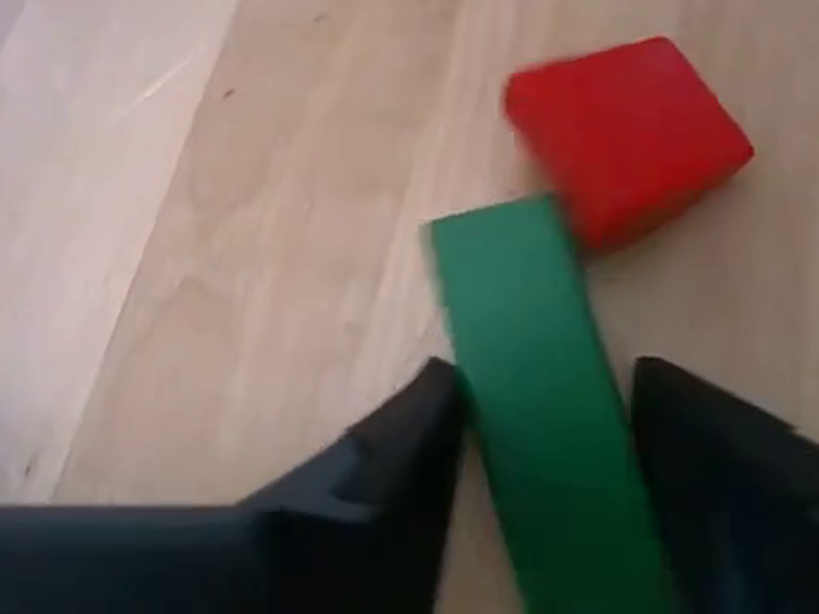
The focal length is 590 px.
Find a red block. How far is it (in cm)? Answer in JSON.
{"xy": [637, 141], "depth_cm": 8.2}
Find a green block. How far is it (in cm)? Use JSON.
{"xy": [571, 505], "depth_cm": 8.5}
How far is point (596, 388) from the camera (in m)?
0.084
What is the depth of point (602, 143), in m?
0.082
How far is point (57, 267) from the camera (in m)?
0.100
